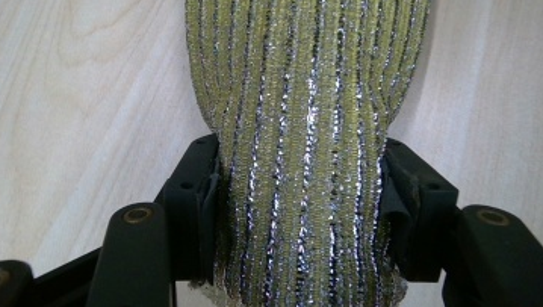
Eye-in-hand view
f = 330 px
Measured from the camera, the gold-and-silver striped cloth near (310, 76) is 3.0 inches away.
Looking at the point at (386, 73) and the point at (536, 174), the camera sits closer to the point at (386, 73).
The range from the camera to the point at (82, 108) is 4.8 inches.
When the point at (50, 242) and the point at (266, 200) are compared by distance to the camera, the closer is the point at (266, 200).
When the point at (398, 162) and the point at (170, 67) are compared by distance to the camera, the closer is the point at (398, 162).
